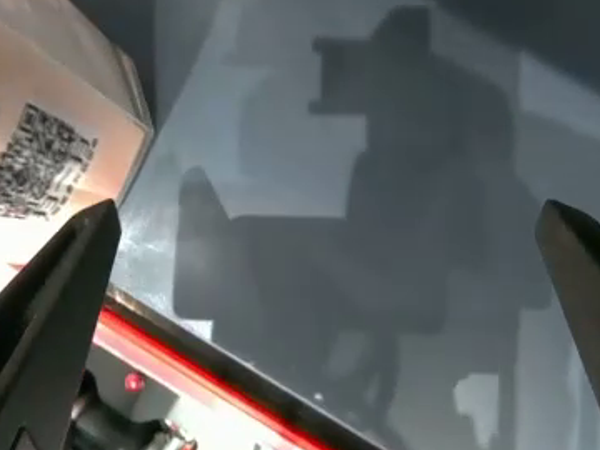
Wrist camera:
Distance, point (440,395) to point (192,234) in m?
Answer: 0.10 m
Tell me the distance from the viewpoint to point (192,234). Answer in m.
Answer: 0.18 m
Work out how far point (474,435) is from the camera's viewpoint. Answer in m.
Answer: 0.17 m
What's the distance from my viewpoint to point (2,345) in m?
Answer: 0.08 m
